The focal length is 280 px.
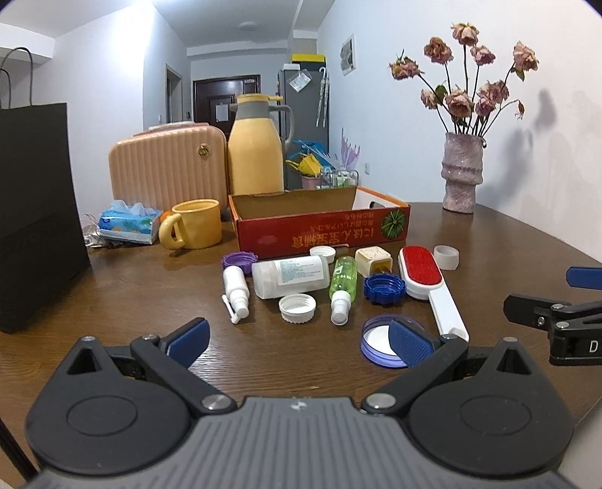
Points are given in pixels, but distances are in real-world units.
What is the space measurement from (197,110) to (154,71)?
1840 millimetres

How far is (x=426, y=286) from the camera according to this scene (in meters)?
0.325

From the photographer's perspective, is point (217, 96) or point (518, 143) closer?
point (518, 143)

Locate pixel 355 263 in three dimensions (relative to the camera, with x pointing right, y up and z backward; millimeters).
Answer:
(79, -18, -395)

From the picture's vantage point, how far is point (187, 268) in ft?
1.453

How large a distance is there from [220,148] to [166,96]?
10.873 feet

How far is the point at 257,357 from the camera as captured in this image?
25.8 centimetres

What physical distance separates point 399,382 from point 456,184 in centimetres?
83.7

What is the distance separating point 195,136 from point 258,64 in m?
4.520

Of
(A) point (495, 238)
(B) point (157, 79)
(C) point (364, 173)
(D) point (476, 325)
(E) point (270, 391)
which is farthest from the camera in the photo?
(B) point (157, 79)

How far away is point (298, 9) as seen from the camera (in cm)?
244.8

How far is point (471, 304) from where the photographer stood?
1.047ft

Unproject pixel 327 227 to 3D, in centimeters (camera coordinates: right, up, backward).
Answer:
(4.7, 4.0, -47.9)

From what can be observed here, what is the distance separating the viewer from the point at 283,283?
0.319 metres

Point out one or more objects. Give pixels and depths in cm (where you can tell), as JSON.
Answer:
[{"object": "purple cap", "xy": [239, 261]}, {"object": "small white spray bottle", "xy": [236, 287], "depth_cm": 33.4}]

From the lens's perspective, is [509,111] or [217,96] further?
[217,96]

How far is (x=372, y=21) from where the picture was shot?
149.1cm

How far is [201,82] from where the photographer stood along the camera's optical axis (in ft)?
13.211
